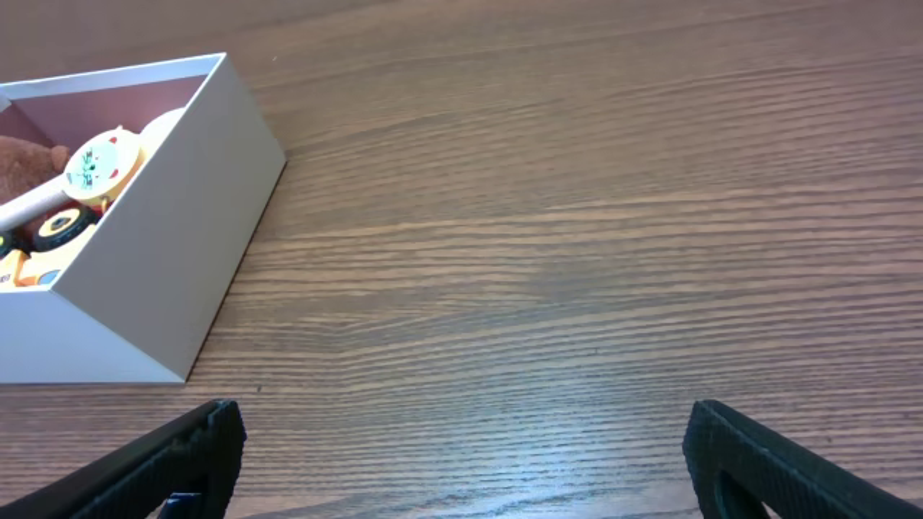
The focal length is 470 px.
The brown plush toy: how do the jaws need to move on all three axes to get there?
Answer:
Move 28.3 cm left, 0.0 cm up and 23.2 cm forward.
